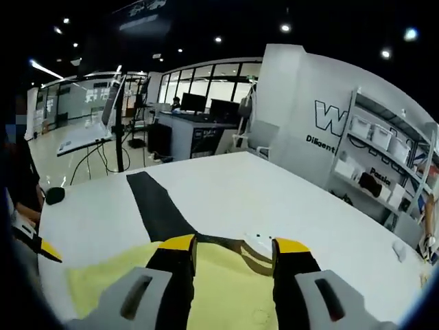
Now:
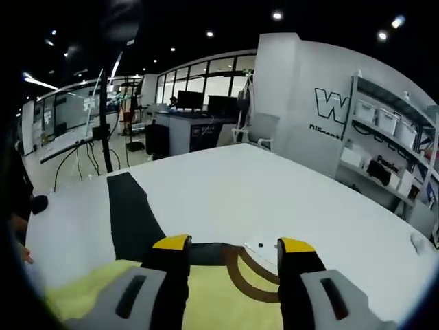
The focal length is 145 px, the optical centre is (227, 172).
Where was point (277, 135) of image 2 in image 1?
[275, 143]
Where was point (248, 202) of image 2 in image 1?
[249, 203]
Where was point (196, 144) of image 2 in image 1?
[197, 146]
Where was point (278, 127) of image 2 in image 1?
[277, 136]
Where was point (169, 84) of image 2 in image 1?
[173, 83]
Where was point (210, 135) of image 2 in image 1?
[211, 138]
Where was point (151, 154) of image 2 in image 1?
[153, 153]
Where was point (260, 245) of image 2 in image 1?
[258, 235]
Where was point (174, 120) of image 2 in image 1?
[177, 122]
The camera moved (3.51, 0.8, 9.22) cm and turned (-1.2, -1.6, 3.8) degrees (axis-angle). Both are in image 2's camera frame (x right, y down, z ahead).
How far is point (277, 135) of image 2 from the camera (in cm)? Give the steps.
Match in image 1: (275, 143)
Lens distortion: small
Without the rotation = (275, 143) rotated by (1.2, 1.6, -3.8) degrees = (278, 136)
Disparity in x = 278 - 277 = 1 px, too small to triangulate
Depth by eye ≈ 190.5 cm
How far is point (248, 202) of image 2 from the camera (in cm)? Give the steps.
Match in image 1: (249, 203)
Lens distortion: small
Without the rotation = (249, 203) rotated by (1.2, 1.6, -3.8) degrees = (255, 198)
Disparity in x = 255 - 248 = 7 px, too small to triangulate
Depth by eye ≈ 37.6 cm
